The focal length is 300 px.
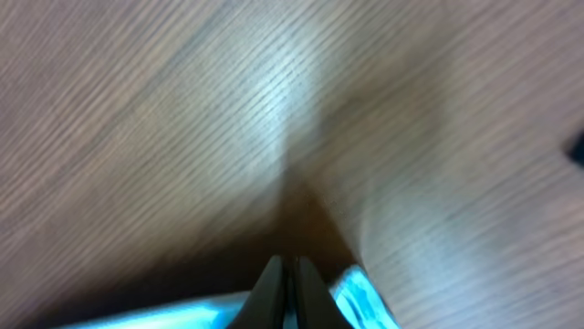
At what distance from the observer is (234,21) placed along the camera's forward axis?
0.162 meters

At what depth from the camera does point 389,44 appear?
0.509 feet

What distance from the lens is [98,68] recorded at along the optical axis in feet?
0.586

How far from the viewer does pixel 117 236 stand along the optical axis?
0.207m

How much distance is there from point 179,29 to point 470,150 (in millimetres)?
177

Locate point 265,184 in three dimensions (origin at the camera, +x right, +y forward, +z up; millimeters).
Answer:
(-15, 183, -13)

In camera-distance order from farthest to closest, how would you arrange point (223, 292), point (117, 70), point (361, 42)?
point (223, 292), point (117, 70), point (361, 42)

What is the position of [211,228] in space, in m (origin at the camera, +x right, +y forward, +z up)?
(-0.052, 0.196, -0.043)

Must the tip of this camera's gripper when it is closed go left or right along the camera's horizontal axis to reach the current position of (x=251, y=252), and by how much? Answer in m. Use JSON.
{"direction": "left", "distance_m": 0.025}

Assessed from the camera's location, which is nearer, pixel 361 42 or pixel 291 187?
pixel 361 42

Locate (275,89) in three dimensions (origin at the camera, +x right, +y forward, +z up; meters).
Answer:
(-0.008, 0.168, 0.042)

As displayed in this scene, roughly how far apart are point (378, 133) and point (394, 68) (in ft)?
0.117

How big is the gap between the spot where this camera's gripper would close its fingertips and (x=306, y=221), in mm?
92

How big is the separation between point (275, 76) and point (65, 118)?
0.140 m

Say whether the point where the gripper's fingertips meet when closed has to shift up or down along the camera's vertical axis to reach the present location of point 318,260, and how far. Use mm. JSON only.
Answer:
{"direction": "down", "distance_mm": 28}

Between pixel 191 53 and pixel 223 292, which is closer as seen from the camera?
pixel 191 53

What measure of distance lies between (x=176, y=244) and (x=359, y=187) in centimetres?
12.9

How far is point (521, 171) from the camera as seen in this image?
16.2cm

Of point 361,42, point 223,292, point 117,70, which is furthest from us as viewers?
point 223,292

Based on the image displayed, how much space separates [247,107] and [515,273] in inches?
7.44

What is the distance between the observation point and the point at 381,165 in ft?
0.562

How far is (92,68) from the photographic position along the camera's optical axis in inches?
7.05

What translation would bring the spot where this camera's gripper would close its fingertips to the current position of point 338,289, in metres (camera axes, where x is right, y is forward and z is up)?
(0.032, 0.096, -0.046)

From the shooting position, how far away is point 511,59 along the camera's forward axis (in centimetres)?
14.9

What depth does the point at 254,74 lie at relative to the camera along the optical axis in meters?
0.167
